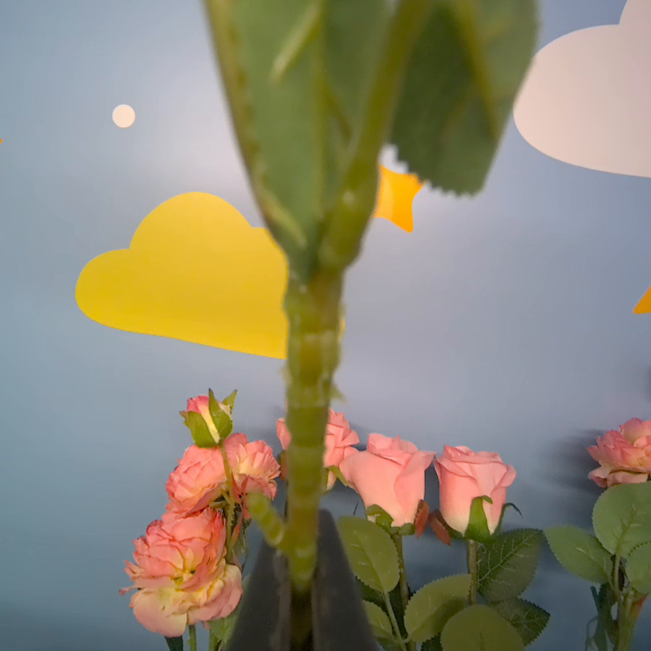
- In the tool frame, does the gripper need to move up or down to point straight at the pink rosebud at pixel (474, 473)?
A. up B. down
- B.
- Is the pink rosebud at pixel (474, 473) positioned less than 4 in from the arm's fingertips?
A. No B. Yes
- A.
